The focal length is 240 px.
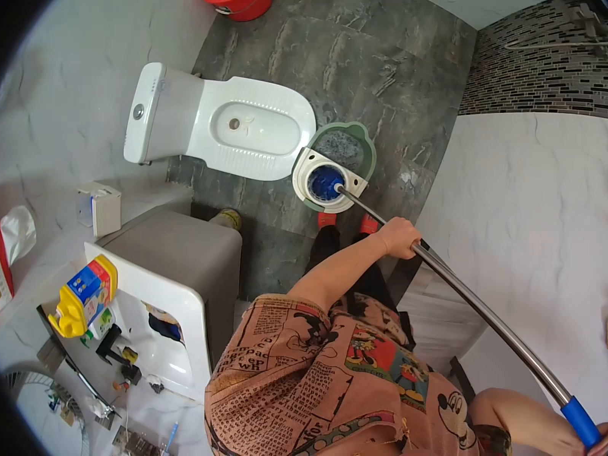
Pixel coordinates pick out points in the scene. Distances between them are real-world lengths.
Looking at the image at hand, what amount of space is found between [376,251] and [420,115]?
93.6 centimetres

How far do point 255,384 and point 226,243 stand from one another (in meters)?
0.745

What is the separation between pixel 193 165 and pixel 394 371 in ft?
4.238

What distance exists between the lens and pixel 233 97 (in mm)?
893

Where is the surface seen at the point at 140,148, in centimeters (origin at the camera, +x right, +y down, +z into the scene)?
(-59.3, -27.8, 64.8)

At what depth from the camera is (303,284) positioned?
13.81 inches

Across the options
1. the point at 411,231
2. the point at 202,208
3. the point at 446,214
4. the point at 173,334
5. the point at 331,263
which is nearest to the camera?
the point at 331,263

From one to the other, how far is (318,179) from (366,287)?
480mm

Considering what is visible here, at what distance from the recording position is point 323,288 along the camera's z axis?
35.2 cm

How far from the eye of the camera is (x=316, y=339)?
0.830 feet

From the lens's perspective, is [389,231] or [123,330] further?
[123,330]

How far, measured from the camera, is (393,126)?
3.458 feet

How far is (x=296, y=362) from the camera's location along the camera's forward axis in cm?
20.3

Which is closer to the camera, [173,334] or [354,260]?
[354,260]

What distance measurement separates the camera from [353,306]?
450mm

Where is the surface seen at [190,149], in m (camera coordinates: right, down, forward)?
(-0.545, -0.366, 0.974)

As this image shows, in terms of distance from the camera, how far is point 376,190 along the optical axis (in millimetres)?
1190

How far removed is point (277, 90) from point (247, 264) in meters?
0.977

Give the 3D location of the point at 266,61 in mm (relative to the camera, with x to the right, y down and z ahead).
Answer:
(-211, -821, 940)

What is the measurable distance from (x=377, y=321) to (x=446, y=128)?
111.7cm

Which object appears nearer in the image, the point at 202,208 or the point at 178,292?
the point at 178,292

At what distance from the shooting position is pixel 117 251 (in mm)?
1289

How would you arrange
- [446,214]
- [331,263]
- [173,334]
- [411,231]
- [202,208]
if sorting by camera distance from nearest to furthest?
[331,263]
[411,231]
[173,334]
[446,214]
[202,208]
